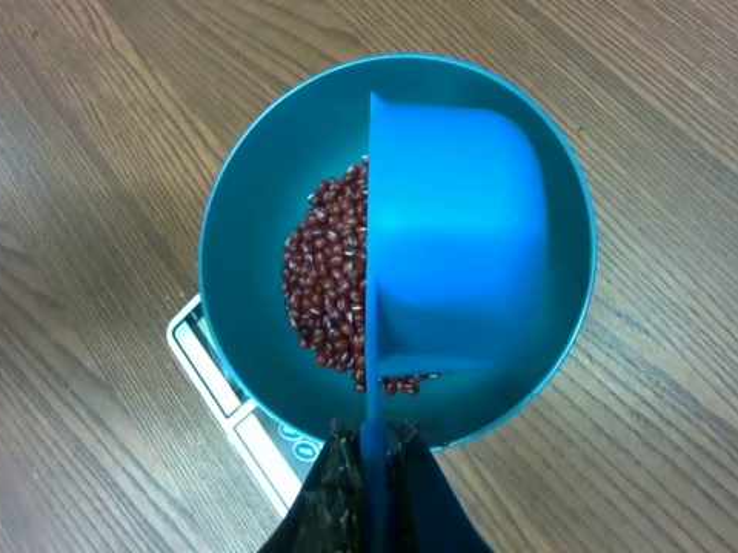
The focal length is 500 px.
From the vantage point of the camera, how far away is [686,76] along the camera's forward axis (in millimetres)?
280

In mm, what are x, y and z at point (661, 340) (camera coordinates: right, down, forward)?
(160, 35, 265)

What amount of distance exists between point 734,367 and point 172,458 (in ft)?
1.10

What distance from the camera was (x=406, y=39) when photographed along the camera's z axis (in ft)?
1.07

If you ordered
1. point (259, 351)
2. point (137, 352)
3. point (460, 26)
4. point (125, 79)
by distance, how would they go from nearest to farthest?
point (259, 351) → point (460, 26) → point (137, 352) → point (125, 79)

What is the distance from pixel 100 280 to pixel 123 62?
0.17 m

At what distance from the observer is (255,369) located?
8.87 inches

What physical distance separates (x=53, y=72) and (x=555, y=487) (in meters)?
0.47

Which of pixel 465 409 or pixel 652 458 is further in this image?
pixel 652 458

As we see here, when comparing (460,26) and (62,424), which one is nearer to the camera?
(460,26)

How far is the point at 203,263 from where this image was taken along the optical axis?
0.23m

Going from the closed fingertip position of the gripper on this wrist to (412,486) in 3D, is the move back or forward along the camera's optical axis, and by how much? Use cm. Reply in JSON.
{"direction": "back", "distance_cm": 2.7}

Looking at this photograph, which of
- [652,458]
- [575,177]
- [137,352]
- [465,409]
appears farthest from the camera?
[137,352]

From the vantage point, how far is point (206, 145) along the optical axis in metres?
0.35

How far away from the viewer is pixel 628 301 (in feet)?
0.89

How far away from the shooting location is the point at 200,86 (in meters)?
0.36

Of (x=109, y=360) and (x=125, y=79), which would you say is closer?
(x=109, y=360)

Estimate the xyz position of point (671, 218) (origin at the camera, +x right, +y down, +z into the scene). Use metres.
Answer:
(0.170, -0.032, 0.272)

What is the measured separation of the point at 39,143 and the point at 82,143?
0.132 ft

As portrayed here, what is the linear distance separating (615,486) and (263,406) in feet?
0.63

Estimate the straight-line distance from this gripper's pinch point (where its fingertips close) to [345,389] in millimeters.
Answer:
156

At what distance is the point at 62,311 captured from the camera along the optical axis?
36.6 cm

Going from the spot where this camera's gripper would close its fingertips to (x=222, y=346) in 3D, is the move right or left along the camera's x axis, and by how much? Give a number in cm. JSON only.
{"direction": "left", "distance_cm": 6.7}

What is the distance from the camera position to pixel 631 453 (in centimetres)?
26.1

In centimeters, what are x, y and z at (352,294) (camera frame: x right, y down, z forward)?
(-0.8, 0.9, 24.7)

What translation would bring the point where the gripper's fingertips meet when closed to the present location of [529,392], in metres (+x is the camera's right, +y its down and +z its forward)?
(0.055, 0.008, 0.086)

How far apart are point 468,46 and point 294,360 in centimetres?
22.4
